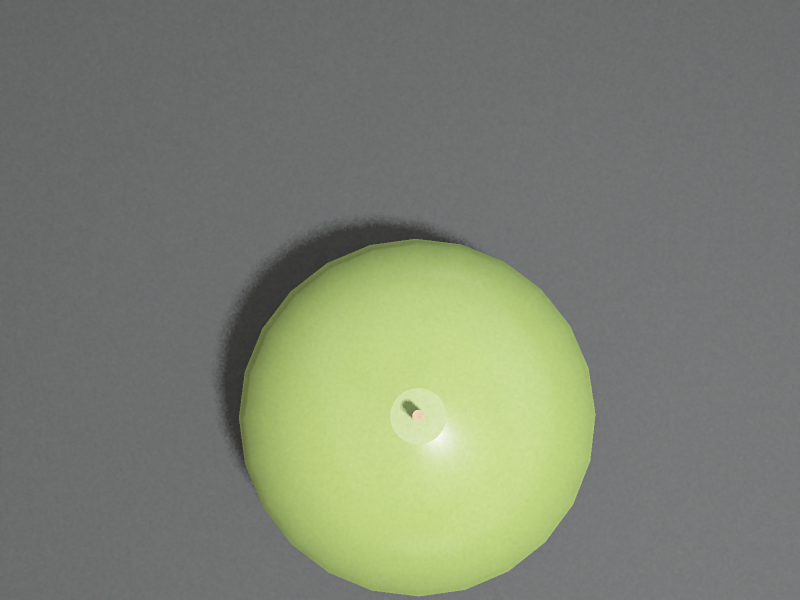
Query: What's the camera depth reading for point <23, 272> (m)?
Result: Its depth is about 0.394 m.
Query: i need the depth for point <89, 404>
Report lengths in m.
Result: Close to 0.392 m.
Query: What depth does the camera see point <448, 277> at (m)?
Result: It's about 0.332 m away.
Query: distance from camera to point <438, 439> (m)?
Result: 0.318 m from the camera.
